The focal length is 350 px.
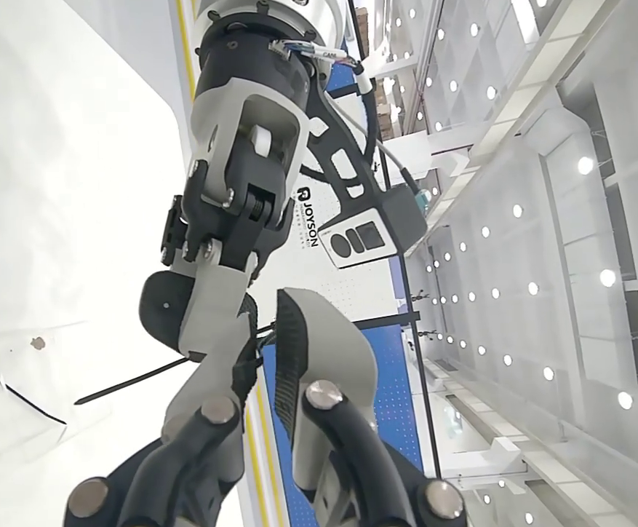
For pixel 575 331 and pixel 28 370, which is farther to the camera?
pixel 575 331

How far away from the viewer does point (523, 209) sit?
4905 millimetres

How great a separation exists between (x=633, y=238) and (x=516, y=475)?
9.863 feet

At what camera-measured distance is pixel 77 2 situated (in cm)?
131.0

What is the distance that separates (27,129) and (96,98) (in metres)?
0.143

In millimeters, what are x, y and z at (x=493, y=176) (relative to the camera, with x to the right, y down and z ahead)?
(2539, -1226, 5522)

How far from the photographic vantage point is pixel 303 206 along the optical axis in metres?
2.075

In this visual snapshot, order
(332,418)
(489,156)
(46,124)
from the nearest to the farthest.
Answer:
(332,418)
(46,124)
(489,156)

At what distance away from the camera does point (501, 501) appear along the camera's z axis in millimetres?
4674

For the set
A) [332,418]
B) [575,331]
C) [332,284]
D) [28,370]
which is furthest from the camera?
[575,331]

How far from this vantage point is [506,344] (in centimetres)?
552.0

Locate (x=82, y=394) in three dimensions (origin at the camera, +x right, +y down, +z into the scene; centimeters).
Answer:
(-24.6, 13.8, 32.9)

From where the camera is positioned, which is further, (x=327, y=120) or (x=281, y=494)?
(x=281, y=494)

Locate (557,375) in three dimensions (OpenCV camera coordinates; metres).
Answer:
(2.935, 1.409, 4.459)

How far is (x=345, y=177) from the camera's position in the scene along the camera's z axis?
247 mm

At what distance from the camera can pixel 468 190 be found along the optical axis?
6.122 metres

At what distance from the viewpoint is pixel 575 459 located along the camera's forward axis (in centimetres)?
376.1

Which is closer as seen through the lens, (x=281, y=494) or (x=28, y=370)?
(x=28, y=370)

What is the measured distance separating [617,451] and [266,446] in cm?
346.2

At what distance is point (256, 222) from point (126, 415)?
36.8cm

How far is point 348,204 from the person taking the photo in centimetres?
23.6

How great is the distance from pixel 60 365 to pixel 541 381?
5.690 metres

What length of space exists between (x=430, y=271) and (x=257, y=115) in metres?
7.184
